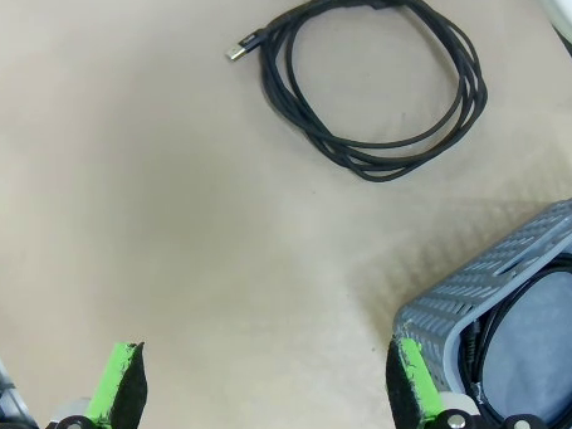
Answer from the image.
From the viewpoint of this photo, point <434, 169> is 0.356 meters away.
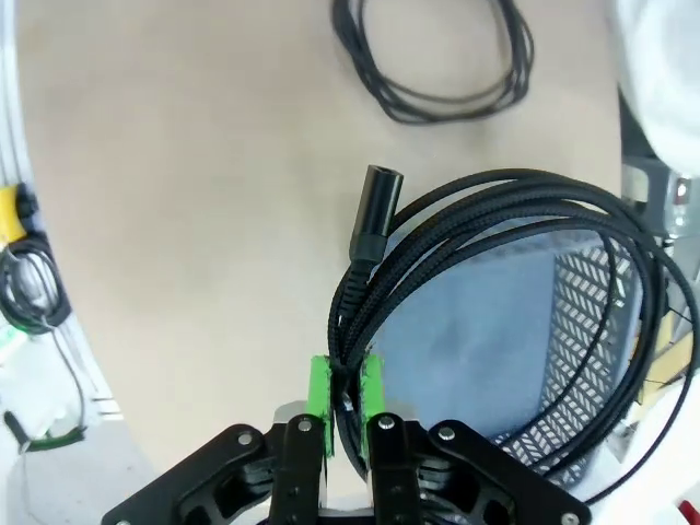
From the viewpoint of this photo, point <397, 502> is 0.074 meters away.
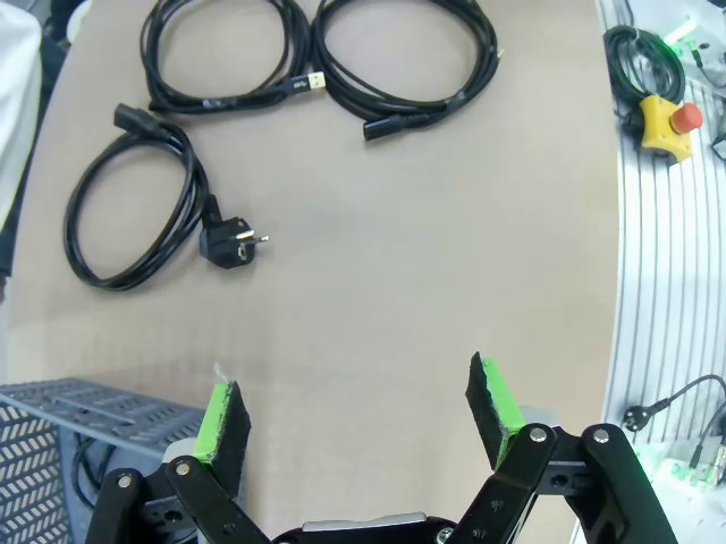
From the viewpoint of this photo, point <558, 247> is 0.325 meters away.
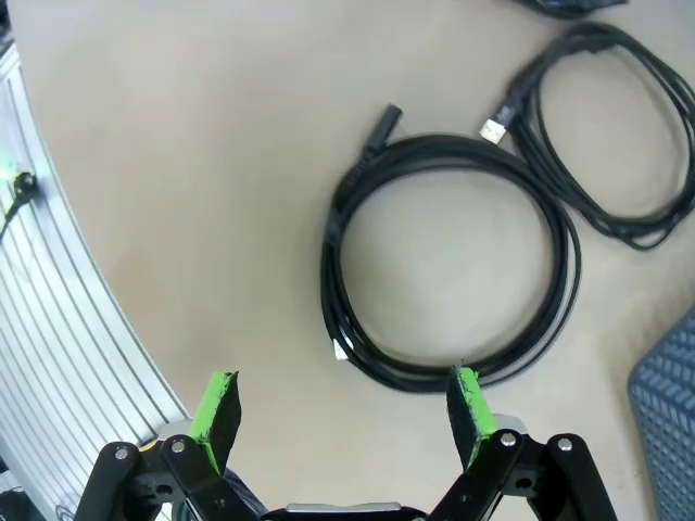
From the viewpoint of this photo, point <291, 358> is 0.260 meters away.
